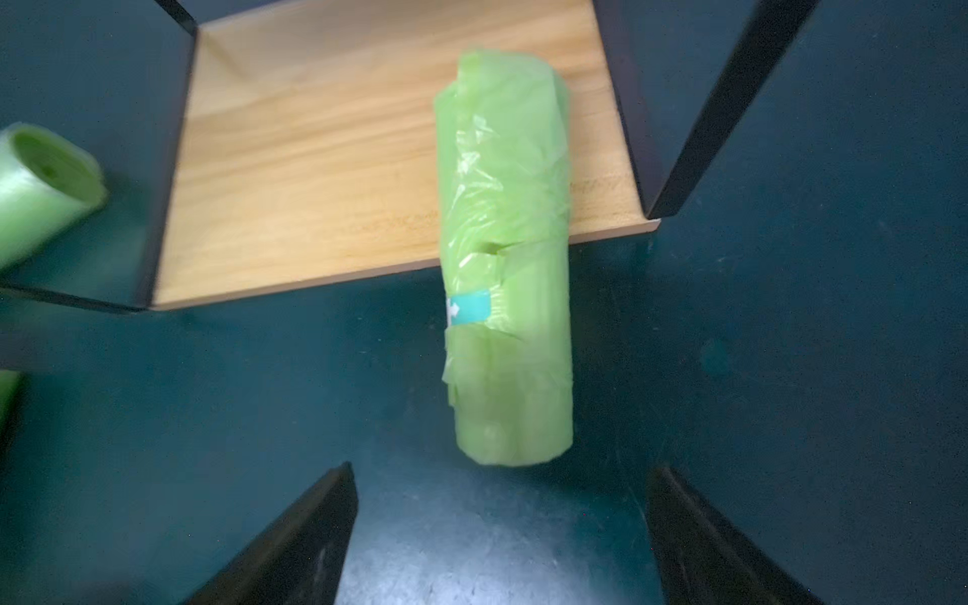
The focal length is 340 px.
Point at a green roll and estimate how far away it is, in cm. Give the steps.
Position in the image: (502, 110)
Endpoints: (499, 52), (513, 465)
Size in the image = sqrt((513 - 499)**2 + (465 - 52)**2) = 413 px
True size ~ 14.2 cm
Depth = focal length * true size / size in the image = 340 * 14.2 / 413 = 11.7 cm
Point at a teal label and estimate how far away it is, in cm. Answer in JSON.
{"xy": [469, 307], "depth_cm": 11.8}
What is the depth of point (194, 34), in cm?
27.1
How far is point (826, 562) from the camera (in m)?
0.126
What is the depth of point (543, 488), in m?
0.149
